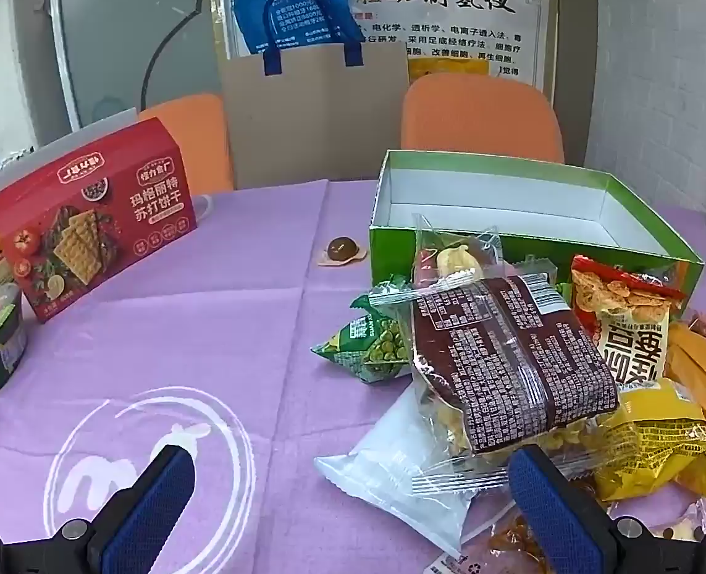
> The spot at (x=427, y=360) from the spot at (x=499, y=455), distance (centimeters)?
4.8 centimeters
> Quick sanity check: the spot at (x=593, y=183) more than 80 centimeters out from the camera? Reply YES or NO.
NO
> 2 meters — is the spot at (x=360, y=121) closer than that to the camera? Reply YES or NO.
YES
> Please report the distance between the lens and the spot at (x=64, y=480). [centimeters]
16.8 centimeters
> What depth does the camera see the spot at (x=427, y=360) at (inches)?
5.8 inches
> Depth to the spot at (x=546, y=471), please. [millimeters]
84 millimeters
